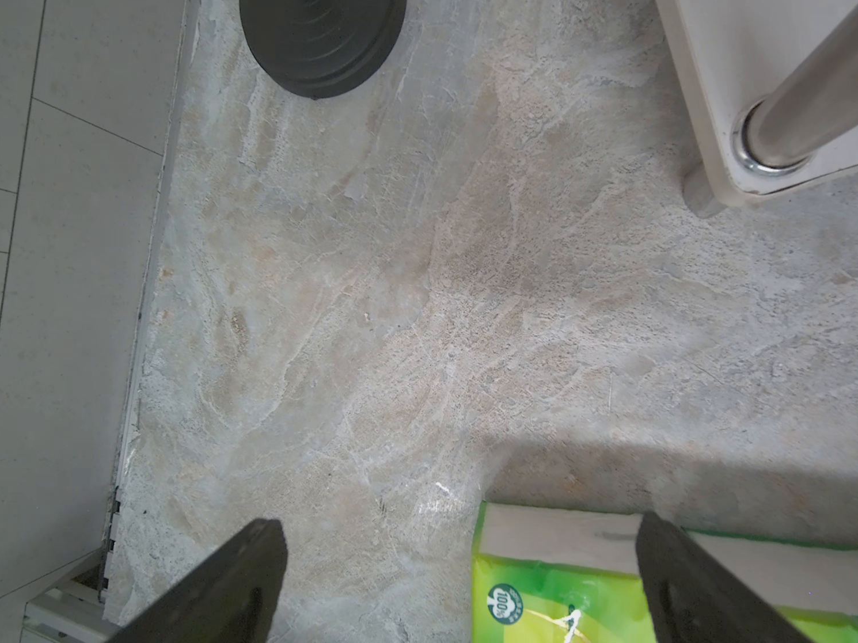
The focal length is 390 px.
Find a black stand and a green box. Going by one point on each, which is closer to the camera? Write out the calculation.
Black stand: pixel (323, 24), depth ≈ 23.8 cm
Green box: pixel (553, 580), depth ≈ 16.5 cm
Compare the depths: 16.5 < 23.8
Closer to the camera: green box
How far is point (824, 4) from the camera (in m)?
0.148
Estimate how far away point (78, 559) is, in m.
0.320
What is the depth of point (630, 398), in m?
0.219
